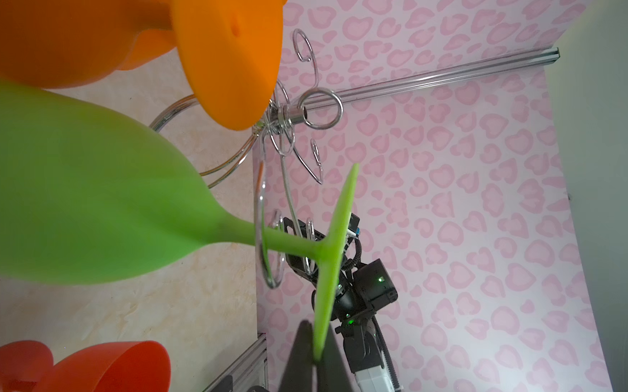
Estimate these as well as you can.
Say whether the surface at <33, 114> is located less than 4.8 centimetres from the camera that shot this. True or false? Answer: false
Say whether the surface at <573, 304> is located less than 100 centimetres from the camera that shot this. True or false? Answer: true
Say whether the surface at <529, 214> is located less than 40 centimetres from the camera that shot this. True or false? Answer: false
